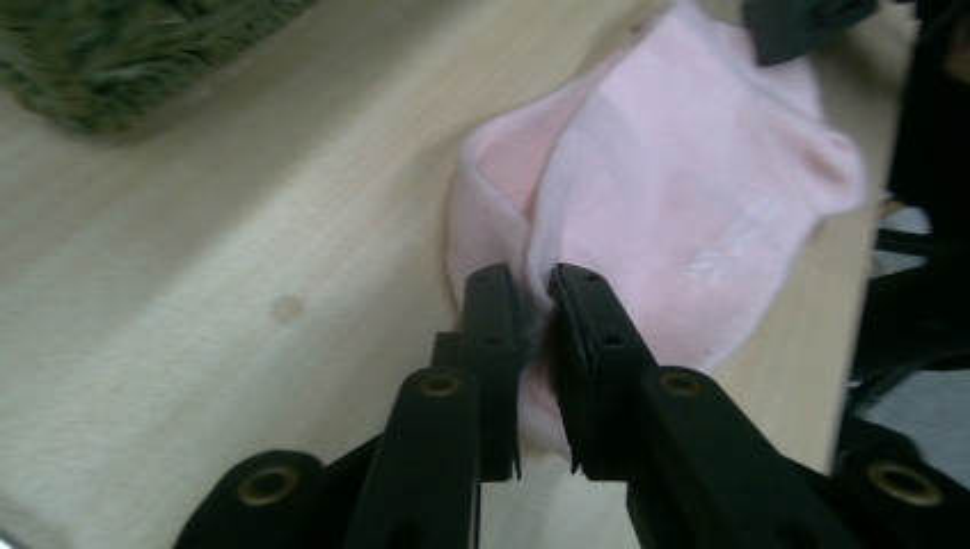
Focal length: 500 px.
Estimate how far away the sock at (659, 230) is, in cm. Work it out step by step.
True size ≈ 8.7 cm
Opposite edges: (567, 84), (735, 349)
Apparent size = √((735 - 567)² + (349 - 84)²) = 314 px
Depth = focal length × true size / apparent size = 500 × 8.7 / 314 = 13.9 cm
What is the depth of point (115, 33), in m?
0.08
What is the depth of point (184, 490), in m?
0.09
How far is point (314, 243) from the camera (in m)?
0.11
